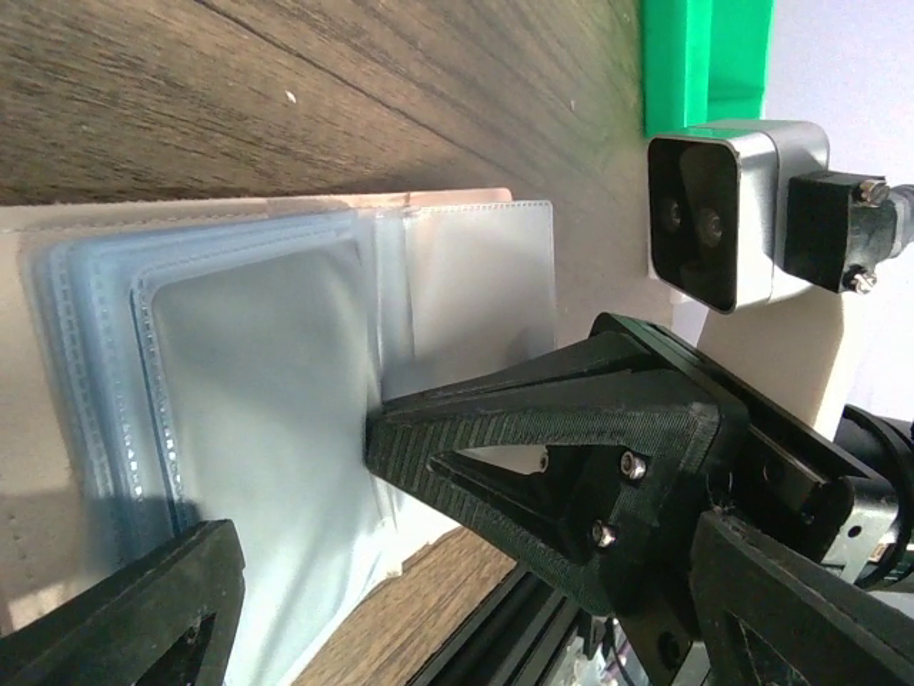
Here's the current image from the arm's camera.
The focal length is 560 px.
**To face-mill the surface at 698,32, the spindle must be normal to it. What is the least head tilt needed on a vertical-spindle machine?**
40 degrees

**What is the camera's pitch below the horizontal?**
28 degrees

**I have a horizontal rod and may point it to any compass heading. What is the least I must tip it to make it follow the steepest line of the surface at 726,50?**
89 degrees

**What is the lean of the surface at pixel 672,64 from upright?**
34 degrees

